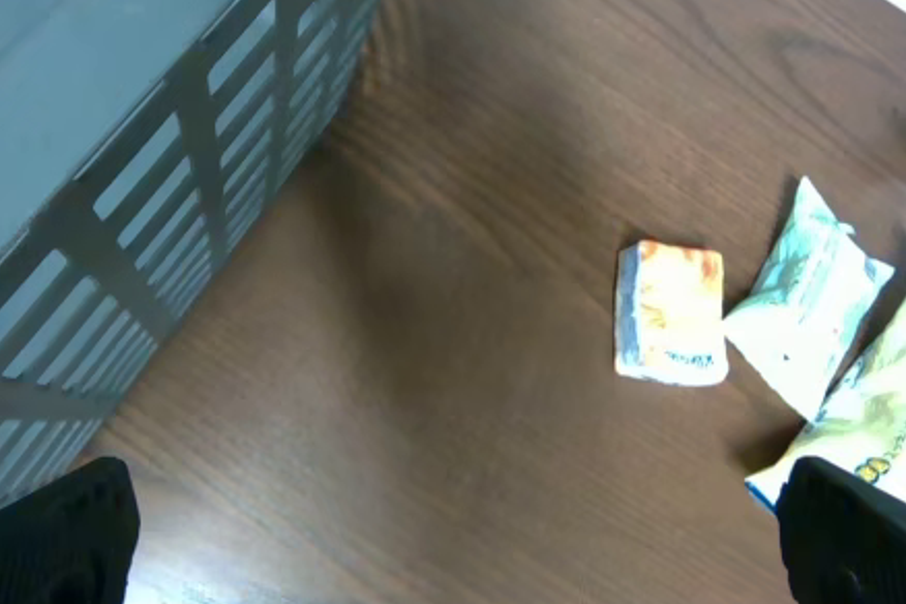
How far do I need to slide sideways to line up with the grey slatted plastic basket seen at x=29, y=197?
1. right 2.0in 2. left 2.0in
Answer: 2
